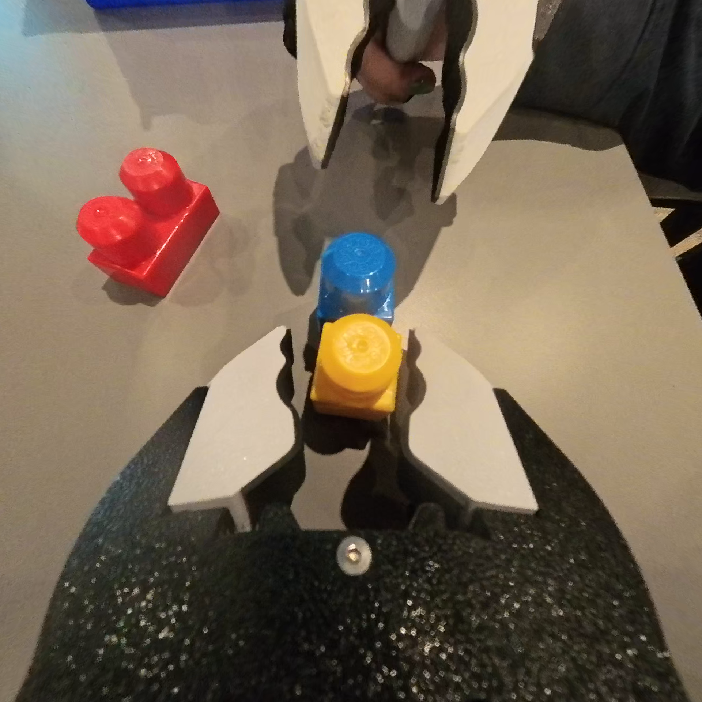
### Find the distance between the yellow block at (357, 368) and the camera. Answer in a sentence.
By my estimate, the yellow block at (357, 368) is 9.1 cm from the camera.

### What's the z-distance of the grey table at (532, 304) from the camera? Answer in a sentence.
In this image, the depth of the grey table at (532, 304) is roughly 16.7 cm.

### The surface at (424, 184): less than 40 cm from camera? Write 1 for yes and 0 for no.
1

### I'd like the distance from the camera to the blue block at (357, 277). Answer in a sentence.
The estimated depth of the blue block at (357, 277) from the camera is 10.3 cm.

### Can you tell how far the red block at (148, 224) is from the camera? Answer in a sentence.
The range from the camera to the red block at (148, 224) is 14.2 cm.

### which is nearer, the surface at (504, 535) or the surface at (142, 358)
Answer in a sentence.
Of the two, the surface at (504, 535) and the surface at (142, 358), the one nearest the camera is the surface at (504, 535).

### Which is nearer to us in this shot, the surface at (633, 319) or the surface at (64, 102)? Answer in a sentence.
Of the surface at (633, 319) and the surface at (64, 102), the camera is closer to the surface at (633, 319).

